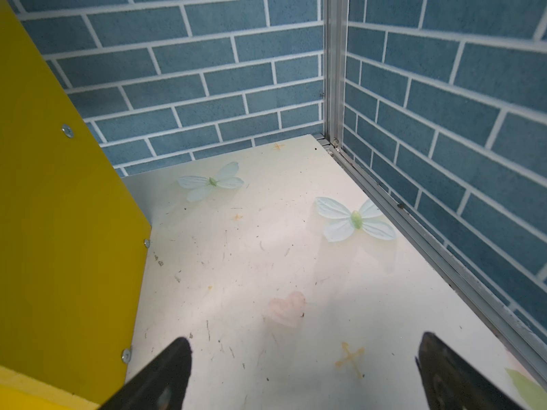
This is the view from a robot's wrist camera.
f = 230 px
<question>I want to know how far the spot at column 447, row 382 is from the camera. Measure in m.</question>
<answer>roughly 0.062 meters</answer>
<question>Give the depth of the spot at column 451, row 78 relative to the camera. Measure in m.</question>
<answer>roughly 0.227 meters</answer>
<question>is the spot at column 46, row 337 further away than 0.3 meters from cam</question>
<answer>no</answer>
